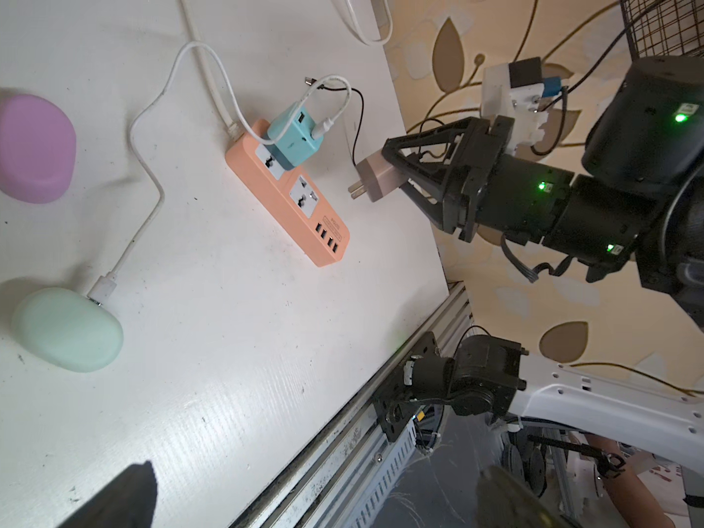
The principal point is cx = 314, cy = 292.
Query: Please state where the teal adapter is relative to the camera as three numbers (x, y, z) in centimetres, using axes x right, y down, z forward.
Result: [-1.8, -12.9, 30.8]
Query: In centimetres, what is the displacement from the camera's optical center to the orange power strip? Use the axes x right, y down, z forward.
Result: [-2.7, -9.6, 33.6]
